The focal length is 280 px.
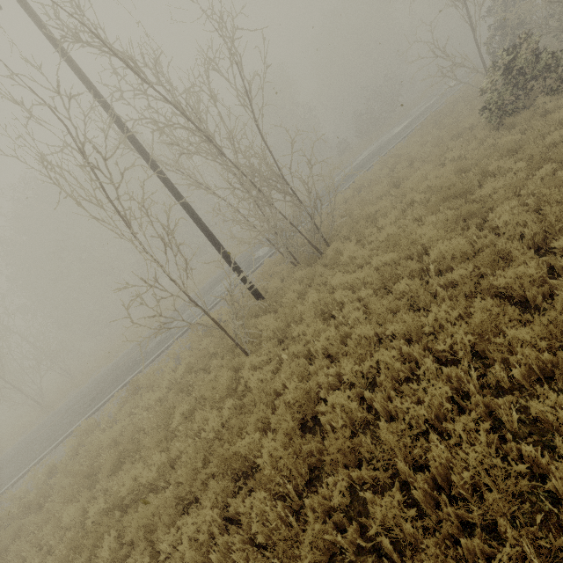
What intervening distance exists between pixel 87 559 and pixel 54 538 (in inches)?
80.0

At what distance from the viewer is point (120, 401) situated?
1117 centimetres

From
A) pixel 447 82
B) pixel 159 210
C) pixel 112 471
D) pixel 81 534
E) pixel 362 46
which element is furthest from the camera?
pixel 362 46

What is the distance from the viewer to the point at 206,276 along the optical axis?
24516mm

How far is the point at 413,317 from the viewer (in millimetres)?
5137

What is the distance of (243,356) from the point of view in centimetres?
814

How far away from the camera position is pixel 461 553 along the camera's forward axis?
271 cm

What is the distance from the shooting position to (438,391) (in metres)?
3.71

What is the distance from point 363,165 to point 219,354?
18.7 metres

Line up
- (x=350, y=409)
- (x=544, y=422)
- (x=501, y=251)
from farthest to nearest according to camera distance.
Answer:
(x=501, y=251), (x=350, y=409), (x=544, y=422)

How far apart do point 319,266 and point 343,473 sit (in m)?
7.50

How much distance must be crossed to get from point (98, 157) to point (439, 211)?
33999mm

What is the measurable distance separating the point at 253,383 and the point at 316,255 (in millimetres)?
6339

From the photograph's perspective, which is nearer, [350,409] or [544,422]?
[544,422]

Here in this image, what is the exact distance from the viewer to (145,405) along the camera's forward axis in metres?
9.82

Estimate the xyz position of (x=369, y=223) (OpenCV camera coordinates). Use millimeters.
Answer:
(3202, -2140, 10297)

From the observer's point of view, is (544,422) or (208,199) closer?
(544,422)

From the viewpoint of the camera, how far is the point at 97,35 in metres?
6.12

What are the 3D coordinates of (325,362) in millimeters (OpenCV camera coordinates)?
(921, 1687, 5836)

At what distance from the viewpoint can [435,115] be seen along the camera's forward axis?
19016 mm

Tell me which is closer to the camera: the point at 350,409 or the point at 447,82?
the point at 350,409

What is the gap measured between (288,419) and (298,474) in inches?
32.7
